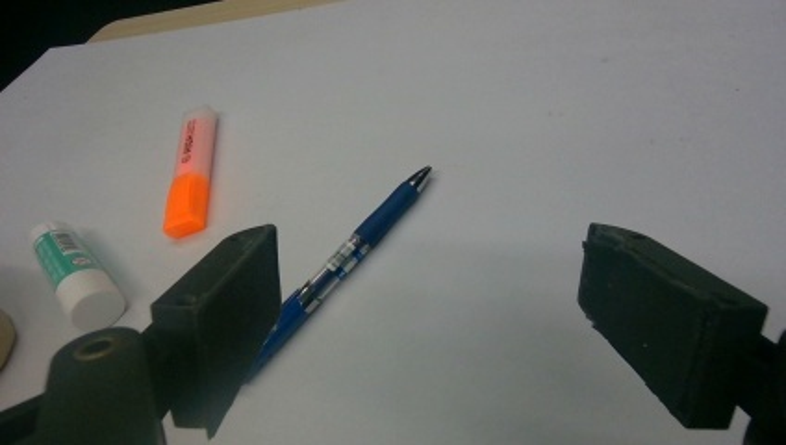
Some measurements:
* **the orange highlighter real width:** 2.4 centimetres.
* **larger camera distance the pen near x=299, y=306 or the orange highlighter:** The orange highlighter.
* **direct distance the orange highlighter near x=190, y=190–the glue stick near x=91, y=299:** 8.0 centimetres.
